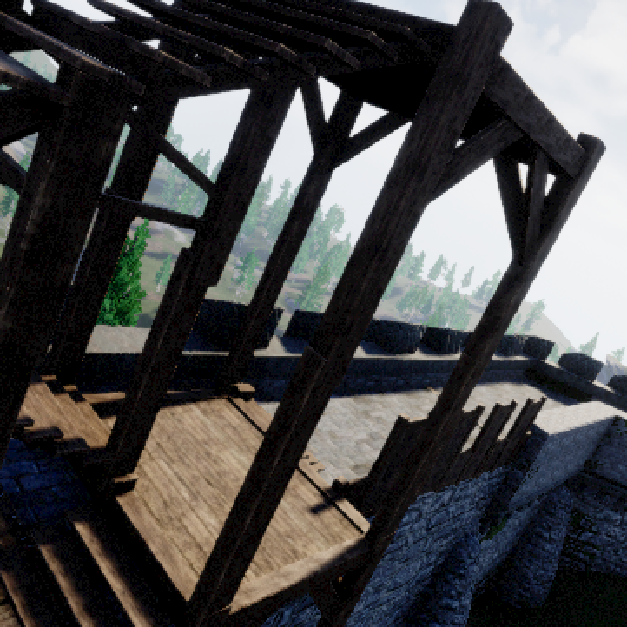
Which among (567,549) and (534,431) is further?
(567,549)

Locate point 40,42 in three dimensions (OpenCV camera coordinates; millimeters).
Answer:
(-1387, -1401, 3044)

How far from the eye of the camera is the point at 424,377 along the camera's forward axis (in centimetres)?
1706

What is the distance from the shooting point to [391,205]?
4.35 meters

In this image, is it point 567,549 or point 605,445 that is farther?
point 567,549

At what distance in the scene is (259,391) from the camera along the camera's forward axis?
39.6 feet

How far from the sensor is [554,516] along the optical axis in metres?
21.4

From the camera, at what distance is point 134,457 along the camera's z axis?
267 inches

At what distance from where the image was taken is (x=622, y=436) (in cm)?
2097

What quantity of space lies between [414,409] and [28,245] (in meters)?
13.3

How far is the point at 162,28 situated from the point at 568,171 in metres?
4.55

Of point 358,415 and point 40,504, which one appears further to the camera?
point 358,415

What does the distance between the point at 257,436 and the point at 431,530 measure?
20.8 feet

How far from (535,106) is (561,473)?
1701 cm

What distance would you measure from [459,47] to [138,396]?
4762mm

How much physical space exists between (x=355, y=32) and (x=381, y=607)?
13319 mm

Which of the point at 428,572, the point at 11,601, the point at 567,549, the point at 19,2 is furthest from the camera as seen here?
the point at 567,549

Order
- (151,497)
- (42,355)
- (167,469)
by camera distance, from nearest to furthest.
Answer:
(42,355)
(151,497)
(167,469)

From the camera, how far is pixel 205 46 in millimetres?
3274

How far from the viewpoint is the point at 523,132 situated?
5.04 metres

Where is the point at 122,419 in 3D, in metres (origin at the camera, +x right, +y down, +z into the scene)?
(-2.11, 1.19, 6.53)

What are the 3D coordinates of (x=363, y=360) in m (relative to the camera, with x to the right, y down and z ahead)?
(1.36, 1.20, 14.19)

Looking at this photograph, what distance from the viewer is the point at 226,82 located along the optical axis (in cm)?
341
